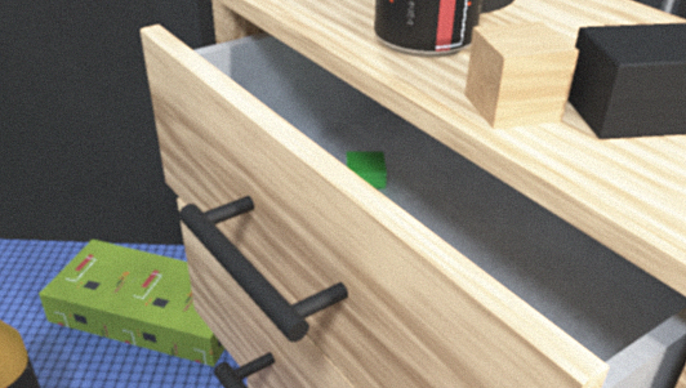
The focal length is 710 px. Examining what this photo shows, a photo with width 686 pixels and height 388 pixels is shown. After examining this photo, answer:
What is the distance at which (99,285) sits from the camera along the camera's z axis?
2.321ft

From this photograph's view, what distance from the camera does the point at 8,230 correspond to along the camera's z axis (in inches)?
76.67

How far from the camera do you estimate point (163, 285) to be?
70.9 centimetres

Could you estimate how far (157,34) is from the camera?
410 millimetres

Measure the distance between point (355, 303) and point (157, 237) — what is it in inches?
66.86

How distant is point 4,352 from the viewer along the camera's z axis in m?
0.518

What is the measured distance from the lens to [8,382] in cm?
52.4

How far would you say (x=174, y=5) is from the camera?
151.2cm

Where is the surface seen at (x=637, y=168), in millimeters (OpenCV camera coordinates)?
(114, -10, 277)

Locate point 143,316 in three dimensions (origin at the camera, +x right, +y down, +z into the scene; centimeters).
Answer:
(-18.9, 11.6, 67.3)

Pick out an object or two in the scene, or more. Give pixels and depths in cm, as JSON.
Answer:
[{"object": "block", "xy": [368, 166], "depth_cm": 46.8}, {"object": "cube", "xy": [520, 74], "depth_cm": 28.7}]

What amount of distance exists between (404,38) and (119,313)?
1.467 feet

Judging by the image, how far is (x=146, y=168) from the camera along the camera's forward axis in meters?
2.210
